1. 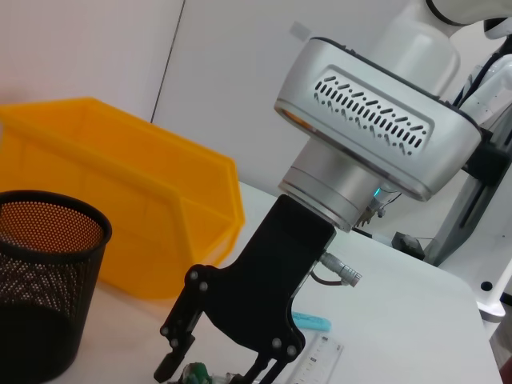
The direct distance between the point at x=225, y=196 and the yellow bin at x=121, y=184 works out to 13.9 centimetres.
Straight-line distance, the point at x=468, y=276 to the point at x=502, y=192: 36.4 centimetres.
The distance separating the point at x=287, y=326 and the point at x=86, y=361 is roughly 16.3 centimetres.
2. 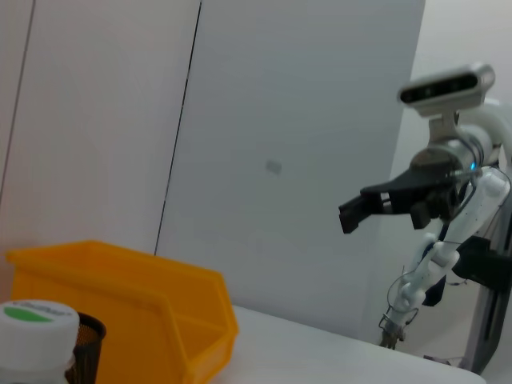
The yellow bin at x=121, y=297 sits 45.9 centimetres from the camera.
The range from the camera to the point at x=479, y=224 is 179.9 centimetres.
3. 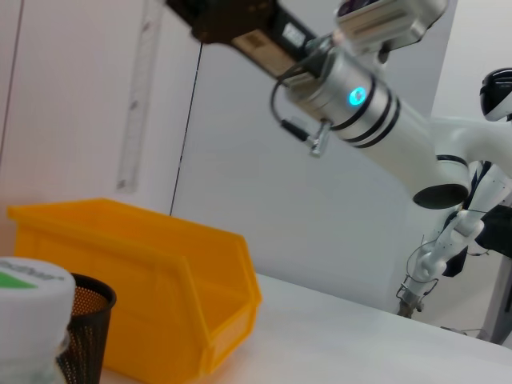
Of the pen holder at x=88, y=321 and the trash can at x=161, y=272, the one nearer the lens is the pen holder.
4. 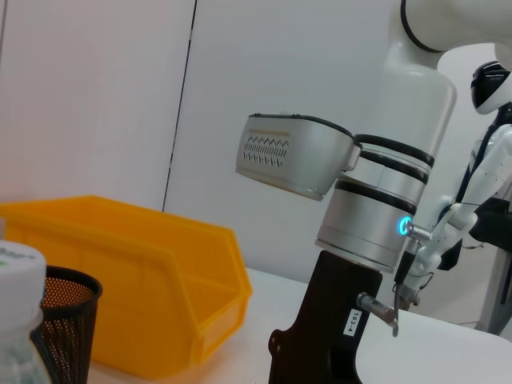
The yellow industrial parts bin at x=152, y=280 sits 40.4 centimetres from the camera.
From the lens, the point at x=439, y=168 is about 236.0 centimetres away.
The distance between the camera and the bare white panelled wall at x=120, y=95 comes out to 70.1 centimetres.
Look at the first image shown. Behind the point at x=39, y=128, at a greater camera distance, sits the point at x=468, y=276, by 154.0 centimetres.
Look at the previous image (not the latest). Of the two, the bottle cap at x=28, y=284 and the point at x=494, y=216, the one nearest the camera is the bottle cap at x=28, y=284.
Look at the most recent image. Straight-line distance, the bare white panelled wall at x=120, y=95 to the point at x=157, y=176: 19.1 centimetres.
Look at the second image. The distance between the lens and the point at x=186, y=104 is 93.5 centimetres.
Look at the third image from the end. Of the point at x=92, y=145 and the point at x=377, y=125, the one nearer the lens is the point at x=92, y=145.
